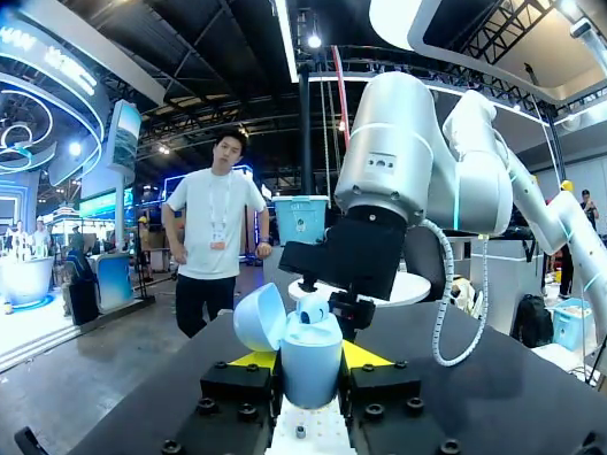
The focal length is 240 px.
Query: Which is the more distant of point [494, 319] and point [200, 342]?
Result: Point [494, 319].
Query: Which is the more distant of point [176, 398] and point [429, 67]?
Result: Point [429, 67].
Query: Which is the more distant of point [489, 354] and point [413, 205]?
Result: Point [489, 354].
